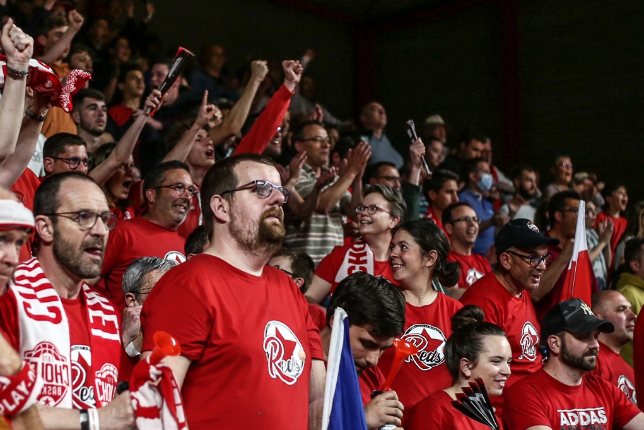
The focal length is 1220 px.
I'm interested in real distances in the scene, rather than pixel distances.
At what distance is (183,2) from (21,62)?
14.5 metres

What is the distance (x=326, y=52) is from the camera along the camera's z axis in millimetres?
21574

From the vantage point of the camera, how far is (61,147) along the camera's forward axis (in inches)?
268

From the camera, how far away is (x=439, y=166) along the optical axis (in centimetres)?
1445

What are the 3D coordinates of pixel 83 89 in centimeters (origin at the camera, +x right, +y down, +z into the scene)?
(-182, -96, 925)

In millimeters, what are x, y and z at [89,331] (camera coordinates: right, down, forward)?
(-807, 406, 4191)

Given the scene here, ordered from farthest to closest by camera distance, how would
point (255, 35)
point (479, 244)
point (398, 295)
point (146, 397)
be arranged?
point (255, 35) > point (479, 244) > point (398, 295) > point (146, 397)

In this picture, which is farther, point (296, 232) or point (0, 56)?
point (296, 232)

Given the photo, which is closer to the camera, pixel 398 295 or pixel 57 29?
pixel 398 295

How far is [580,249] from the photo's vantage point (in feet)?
29.8

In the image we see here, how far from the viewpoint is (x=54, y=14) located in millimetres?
10339

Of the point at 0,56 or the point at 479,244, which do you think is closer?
the point at 0,56

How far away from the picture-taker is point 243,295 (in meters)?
4.54

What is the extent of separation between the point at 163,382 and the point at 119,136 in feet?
22.8

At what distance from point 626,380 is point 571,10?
1418 centimetres

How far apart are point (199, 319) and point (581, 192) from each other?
1119 centimetres

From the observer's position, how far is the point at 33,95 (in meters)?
5.99

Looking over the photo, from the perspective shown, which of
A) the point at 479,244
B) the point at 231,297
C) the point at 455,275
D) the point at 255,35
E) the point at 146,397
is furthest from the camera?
the point at 255,35

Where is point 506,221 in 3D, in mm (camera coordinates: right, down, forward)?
(1810, 64, 12254)

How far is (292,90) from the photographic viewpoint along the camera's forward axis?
28.7 feet

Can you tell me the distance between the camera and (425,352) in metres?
6.81

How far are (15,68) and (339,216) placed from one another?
5553mm

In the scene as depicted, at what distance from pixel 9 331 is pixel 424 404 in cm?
252
